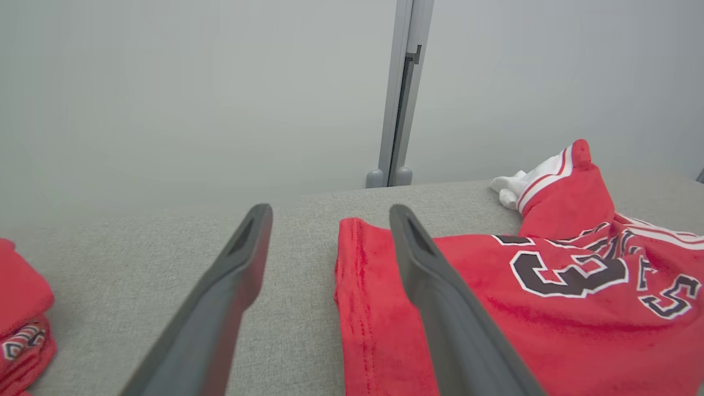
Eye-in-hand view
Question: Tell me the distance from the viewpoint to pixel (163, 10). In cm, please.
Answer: 45.5 cm

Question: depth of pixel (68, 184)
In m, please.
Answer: 0.561 m

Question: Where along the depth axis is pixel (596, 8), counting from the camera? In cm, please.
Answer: 60.9 cm

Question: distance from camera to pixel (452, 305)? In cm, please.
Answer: 7.0 cm

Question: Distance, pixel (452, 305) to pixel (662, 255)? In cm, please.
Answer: 34.3 cm

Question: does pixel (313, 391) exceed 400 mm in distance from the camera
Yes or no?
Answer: No

